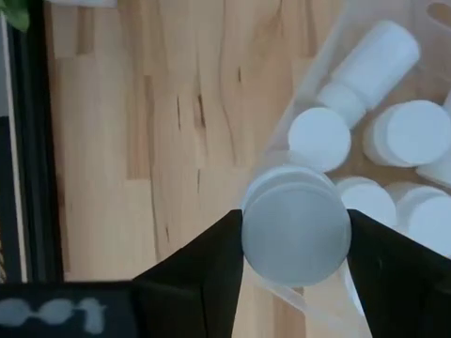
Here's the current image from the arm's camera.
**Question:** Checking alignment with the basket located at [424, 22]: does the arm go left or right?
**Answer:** Right.

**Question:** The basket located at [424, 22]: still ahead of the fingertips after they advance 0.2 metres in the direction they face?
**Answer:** No.

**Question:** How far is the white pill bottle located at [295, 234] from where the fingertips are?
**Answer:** 13 millimetres.

